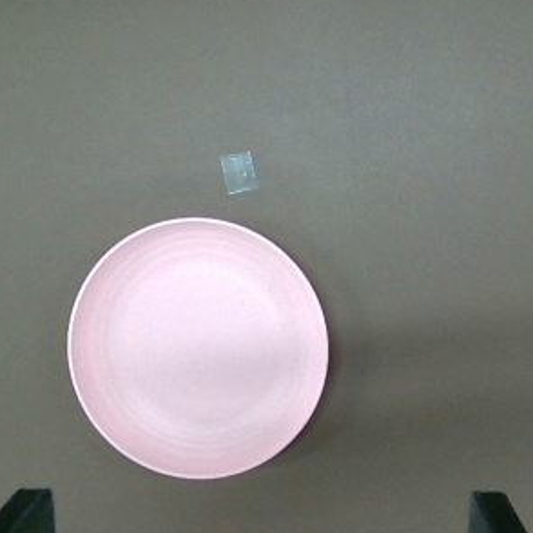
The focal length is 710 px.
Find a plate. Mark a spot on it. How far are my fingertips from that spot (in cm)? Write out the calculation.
Where the fingertips would meet: pixel (264, 507), depth ≈ 16.4 cm
Plate: pixel (196, 323), depth ≈ 54.4 cm
Ahead = object depth - fingertip depth = 54.4 - 16.4 = 38.0 cm
Right of the fingertips ≈ -7.6 cm
Down from the fingertips ≈ 0.1 cm
Total distance = √(ahead² + right² + down²) = √(38.0² + (-7.6)² + 0.1²) = 38.8 cm
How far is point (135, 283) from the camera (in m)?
0.541
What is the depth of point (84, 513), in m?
0.563
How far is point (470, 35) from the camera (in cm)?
53.1
